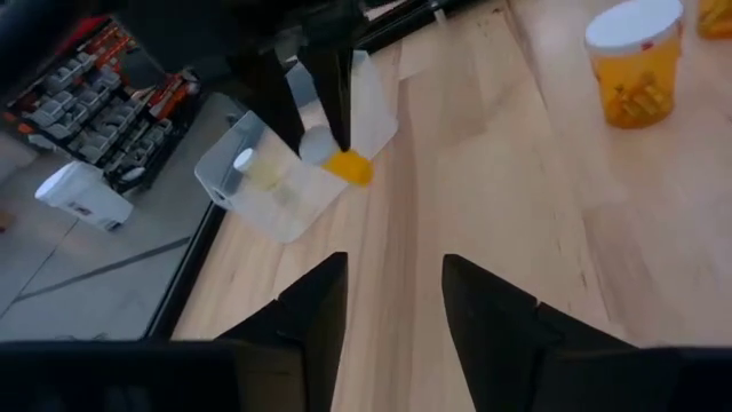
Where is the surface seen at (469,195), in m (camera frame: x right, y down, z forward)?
(0.078, -0.012, 0.287)

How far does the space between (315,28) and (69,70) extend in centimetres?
451.8

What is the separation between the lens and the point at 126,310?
235.9 cm

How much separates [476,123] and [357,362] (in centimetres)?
22.5

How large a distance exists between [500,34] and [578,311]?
32.3cm

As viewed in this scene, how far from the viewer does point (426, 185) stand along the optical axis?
1.045 feet

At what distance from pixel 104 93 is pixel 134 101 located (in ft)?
0.900

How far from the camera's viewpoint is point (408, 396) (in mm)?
218

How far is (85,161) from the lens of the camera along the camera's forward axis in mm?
3493

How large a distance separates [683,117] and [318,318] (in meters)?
0.276

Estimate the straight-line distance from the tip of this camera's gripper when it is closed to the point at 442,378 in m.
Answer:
0.134

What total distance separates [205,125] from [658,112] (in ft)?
14.166

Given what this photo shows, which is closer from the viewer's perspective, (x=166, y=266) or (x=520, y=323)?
(x=520, y=323)

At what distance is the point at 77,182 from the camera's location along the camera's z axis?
3.263 meters

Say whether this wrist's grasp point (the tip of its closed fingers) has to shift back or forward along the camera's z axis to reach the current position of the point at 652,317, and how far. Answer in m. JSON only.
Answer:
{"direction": "forward", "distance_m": 0.068}

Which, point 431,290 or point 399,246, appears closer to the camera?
point 431,290

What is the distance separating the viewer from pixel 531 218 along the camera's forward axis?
0.806 feet

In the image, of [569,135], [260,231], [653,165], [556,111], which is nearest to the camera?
[653,165]

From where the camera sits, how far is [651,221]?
0.671ft

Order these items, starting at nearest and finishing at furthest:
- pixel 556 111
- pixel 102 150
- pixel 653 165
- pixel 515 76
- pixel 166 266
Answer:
pixel 653 165, pixel 556 111, pixel 515 76, pixel 166 266, pixel 102 150

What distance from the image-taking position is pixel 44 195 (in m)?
3.171

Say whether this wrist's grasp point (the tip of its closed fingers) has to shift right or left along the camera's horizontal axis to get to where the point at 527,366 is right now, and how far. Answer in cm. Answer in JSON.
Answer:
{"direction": "right", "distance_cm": 1.7}

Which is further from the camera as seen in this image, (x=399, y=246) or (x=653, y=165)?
(x=399, y=246)

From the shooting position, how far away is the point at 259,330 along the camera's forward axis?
0.062m

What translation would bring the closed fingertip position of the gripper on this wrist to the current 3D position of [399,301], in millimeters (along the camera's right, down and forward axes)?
(12, 45, 152)

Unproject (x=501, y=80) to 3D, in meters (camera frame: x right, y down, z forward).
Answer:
(0.127, -0.123, 0.352)

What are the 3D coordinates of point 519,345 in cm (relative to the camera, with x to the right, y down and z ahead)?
(2.6, 2.4, 6.4)
